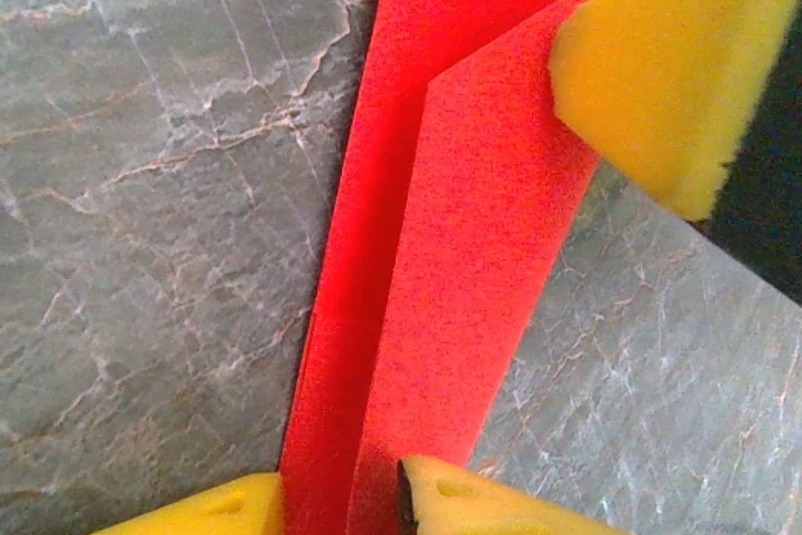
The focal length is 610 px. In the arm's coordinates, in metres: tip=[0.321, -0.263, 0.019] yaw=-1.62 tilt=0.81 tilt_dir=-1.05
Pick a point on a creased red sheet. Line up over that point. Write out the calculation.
Creased red sheet: at (465, 178)
Going straight down, the gripper lands at: (326, 481)
Offset right in the picture ≈ 0.031 m
Offset up in the picture ≈ 0.051 m
Picture right, in the arm's axes = (cos(yaw), sin(yaw)) = (cos(-1.62), sin(-1.62)) = (-0.049, -0.999)
Picture up, in the arm's axes = (-sin(yaw), cos(yaw)) = (0.999, -0.049)
Move = offset right × picture right + offset up × picture up = 0.031 × (-0.049, -0.999) + 0.051 × (0.999, -0.049) = (0.049, -0.033) m
Target = tip + move = (0.321, -0.263) + (0.049, -0.033) = (0.370, -0.296) m
Length of the move = √(0.049² + (-0.033)²) = 0.059 m
Lined up before moving (within 0.02 m)? 0.059 ≥ 0.02, so no
